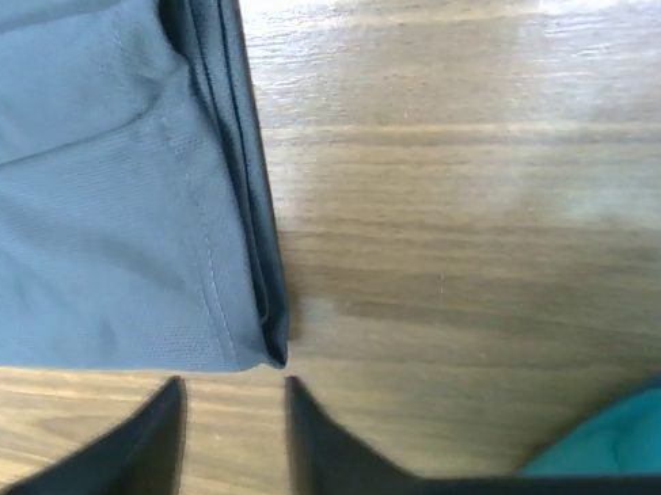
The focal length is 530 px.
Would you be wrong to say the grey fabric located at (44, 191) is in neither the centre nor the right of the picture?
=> no
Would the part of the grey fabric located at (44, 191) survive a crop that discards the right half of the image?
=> yes
